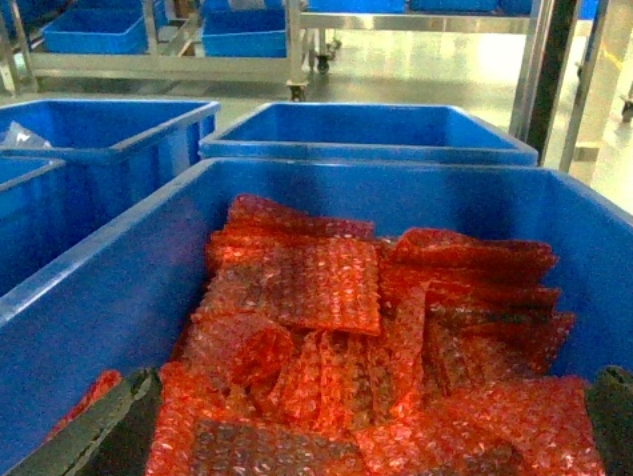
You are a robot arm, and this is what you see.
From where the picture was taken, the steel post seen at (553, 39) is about 29 in away.
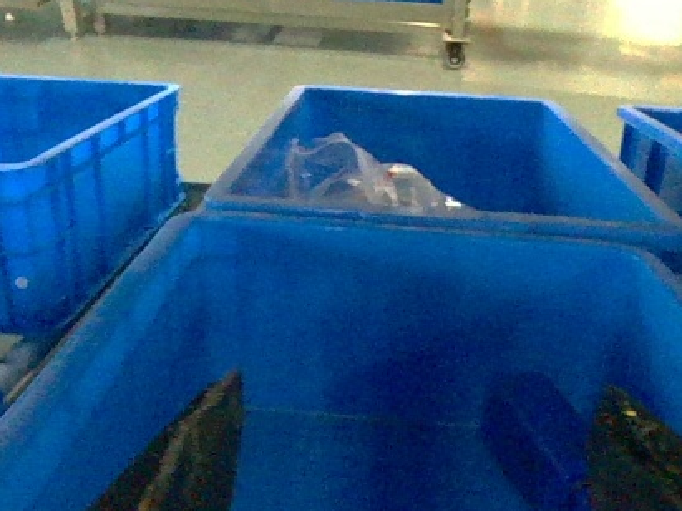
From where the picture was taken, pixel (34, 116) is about 38 in away.
